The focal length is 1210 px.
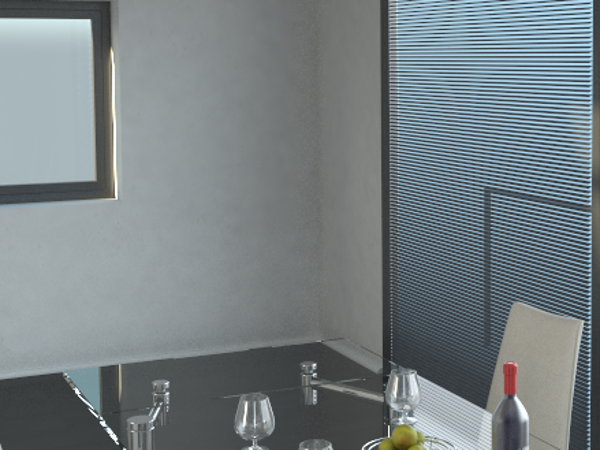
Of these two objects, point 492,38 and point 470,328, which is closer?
point 492,38

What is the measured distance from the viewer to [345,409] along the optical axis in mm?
3328

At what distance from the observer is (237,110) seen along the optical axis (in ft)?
22.8

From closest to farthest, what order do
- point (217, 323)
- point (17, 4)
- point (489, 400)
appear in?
point (489, 400) → point (17, 4) → point (217, 323)

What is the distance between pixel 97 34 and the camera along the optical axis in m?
6.80

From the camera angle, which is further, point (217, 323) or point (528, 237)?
point (217, 323)

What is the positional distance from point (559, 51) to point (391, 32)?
1.51 metres

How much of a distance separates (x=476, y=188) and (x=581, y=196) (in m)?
0.85

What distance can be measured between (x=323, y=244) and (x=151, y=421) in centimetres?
392

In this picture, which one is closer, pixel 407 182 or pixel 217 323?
pixel 407 182

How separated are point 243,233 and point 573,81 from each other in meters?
2.87

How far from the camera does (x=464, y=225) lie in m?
5.55

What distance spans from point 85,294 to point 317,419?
371cm

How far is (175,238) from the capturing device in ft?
22.6

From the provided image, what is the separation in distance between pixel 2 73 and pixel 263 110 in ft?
4.71

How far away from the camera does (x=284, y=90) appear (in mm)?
7023

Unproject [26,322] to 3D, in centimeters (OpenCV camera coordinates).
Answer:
(-144, 51, 667)

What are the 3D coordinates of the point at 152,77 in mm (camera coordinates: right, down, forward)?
(-809, -815, 6739)

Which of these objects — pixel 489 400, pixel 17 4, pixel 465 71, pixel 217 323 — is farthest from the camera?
pixel 217 323

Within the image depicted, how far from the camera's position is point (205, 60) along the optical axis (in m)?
6.83

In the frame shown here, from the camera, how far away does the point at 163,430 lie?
10.5 feet

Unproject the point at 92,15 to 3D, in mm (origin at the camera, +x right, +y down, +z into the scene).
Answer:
(-1144, -1159, 6776)

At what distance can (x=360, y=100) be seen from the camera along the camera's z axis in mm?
6512
